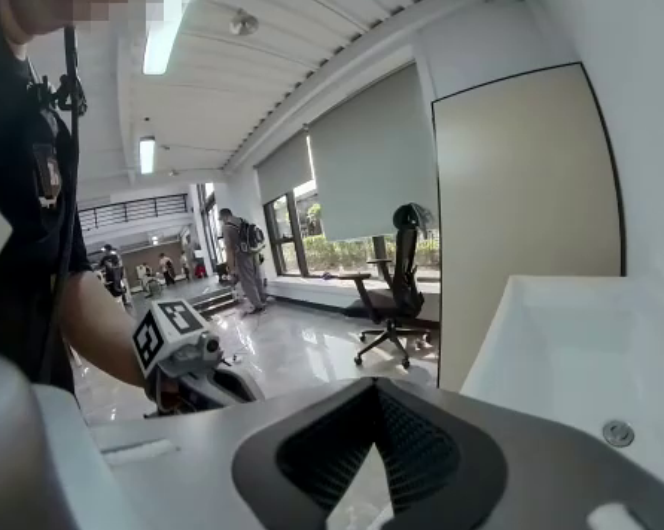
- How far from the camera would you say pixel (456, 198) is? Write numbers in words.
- One hundred ten centimetres
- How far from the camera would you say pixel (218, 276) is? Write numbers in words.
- Five hundred fifty-four centimetres
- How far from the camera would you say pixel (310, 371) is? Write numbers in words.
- One hundred ninety-six centimetres
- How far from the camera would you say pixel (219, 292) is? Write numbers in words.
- Four hundred fifty-eight centimetres
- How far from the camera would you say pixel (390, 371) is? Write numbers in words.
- One hundred sixty-eight centimetres
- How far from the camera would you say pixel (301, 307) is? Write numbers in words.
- Three hundred seventy-four centimetres
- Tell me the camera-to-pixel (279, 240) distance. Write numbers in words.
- Four hundred thirty-nine centimetres
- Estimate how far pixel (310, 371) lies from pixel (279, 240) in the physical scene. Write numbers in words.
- Two hundred ninety-three centimetres
